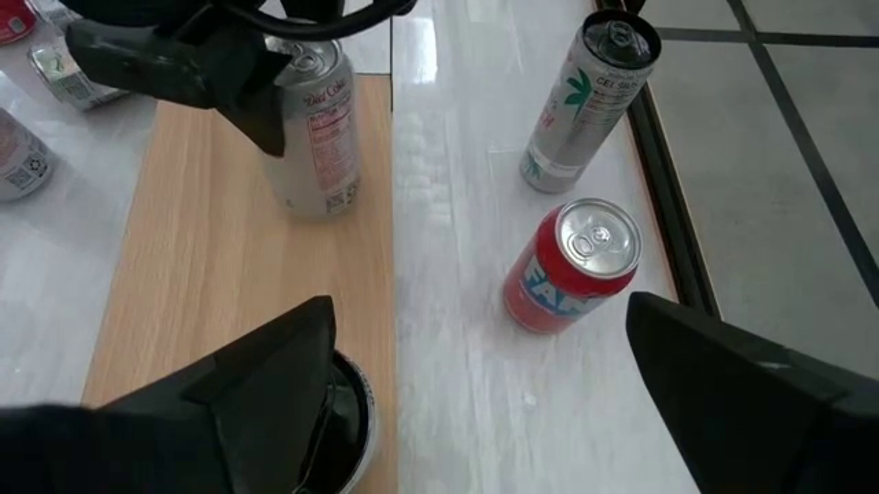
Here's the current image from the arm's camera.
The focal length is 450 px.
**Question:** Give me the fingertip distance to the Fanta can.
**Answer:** About 16.8 cm from the Fanta can.

